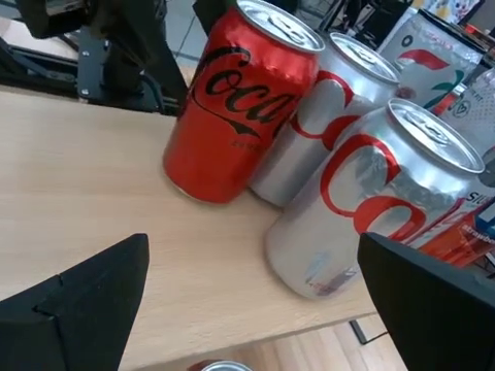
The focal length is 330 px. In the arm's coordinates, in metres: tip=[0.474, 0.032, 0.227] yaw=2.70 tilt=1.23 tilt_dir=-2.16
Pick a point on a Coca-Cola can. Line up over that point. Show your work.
Coca-Cola can: pixel (436, 56)
Spot straight below the gripper: (178, 347)
Gap right in the image ≈ 0.110 m
Gap up in the image ≈ 0.144 m
Image right, in the arm's axes = (cos(yaw), sin(yaw)) = (cos(2.70), sin(2.70)) = (-0.904, 0.427)
Image up, in the arm's axes = (-sin(yaw), cos(yaw)) = (-0.427, -0.904)
Move = gap right · image right + gap up · image up = 0.110 · (-0.904, 0.427) + 0.144 · (-0.427, -0.904) = (-0.161, -0.083) m
New position = tip + move = (0.474, 0.032) + (-0.161, -0.083) = (0.313, -0.051) m
Length of the move = √((-0.161)² + (-0.083)²) = 0.181 m
Lined up already (within 0.02 m)? 0.181 ≥ 0.02, so no
